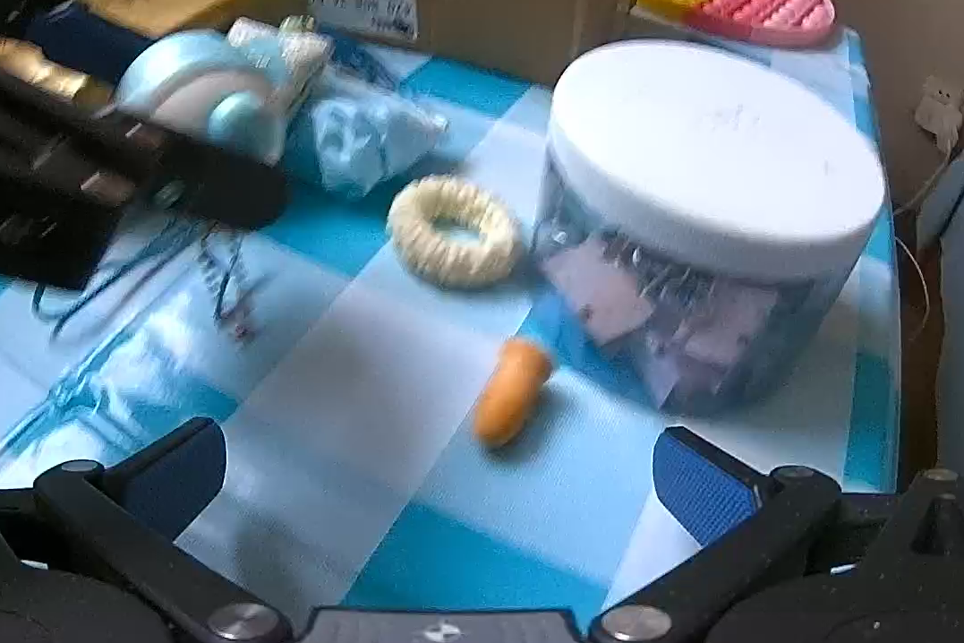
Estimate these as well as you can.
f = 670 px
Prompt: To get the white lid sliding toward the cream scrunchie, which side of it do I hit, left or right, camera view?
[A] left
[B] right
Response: [B]

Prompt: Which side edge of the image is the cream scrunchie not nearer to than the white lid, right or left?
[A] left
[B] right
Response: [B]

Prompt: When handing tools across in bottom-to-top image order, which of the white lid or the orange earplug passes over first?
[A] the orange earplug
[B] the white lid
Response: [A]

